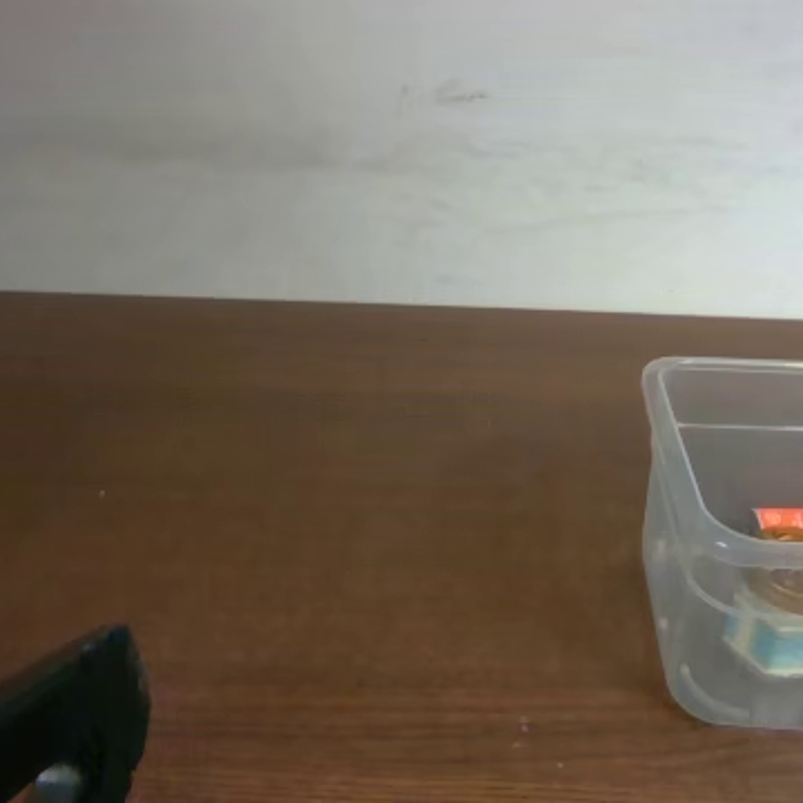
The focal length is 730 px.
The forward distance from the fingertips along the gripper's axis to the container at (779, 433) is 9.3 in.
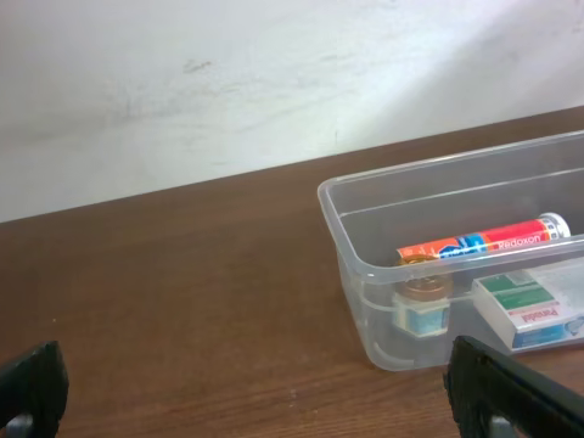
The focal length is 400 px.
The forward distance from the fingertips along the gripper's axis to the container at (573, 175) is 9.9 in.
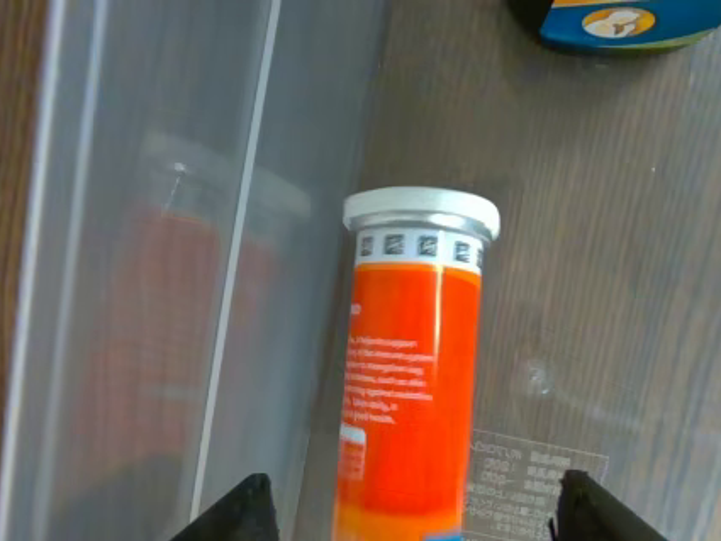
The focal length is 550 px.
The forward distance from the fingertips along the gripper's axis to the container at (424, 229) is 1.2 in.
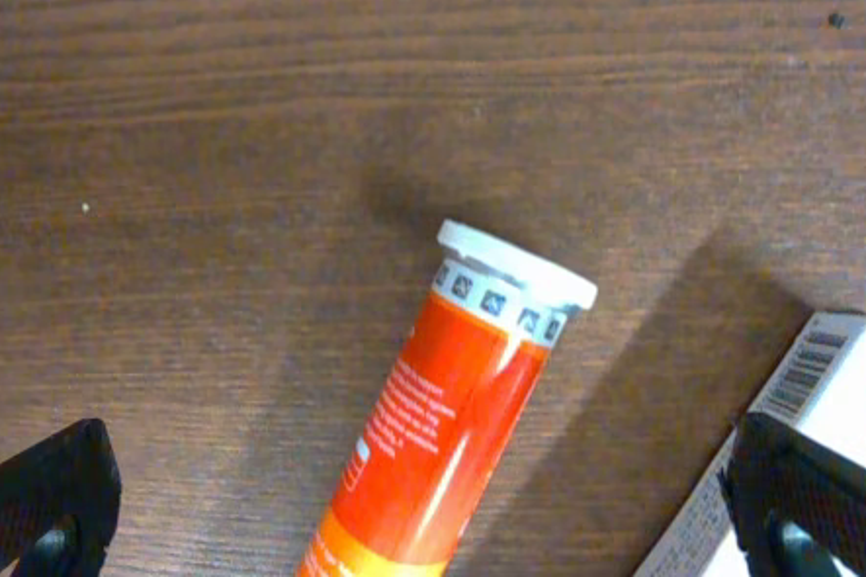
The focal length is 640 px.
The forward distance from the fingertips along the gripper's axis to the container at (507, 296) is 1.3 in.
